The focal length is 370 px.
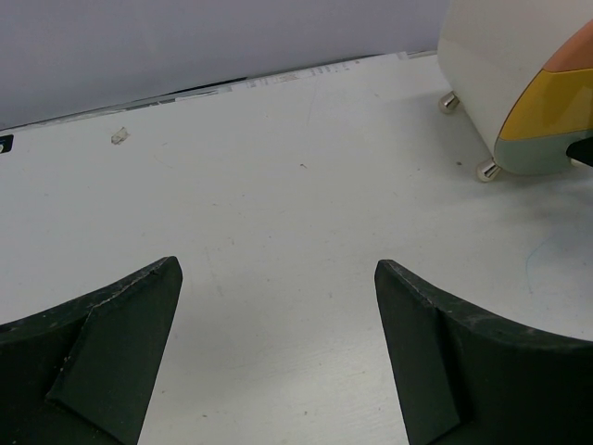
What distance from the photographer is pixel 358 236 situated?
428 millimetres

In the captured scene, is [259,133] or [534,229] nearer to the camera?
[534,229]

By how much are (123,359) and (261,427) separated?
0.903ft

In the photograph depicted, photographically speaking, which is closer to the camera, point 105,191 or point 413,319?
point 413,319

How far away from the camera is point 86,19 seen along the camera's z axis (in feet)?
1.53

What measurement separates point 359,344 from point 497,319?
0.977 ft

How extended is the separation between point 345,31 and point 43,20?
418 millimetres

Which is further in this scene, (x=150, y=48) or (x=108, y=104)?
(x=108, y=104)

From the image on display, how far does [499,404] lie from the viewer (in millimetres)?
63

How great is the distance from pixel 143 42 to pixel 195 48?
73 mm

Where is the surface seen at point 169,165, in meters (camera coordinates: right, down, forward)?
(-0.162, -0.082, 0.489)

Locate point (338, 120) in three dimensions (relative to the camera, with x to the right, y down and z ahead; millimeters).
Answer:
(71, -152, 522)

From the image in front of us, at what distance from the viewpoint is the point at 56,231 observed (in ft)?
1.45

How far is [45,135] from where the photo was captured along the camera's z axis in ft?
1.72

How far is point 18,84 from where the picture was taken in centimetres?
51.3

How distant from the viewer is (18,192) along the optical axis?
474 mm

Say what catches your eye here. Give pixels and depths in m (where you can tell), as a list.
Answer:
- organiser (486, 65): 0.370 m
- tiny clear scrap (120, 134)

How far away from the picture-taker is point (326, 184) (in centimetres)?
46.6
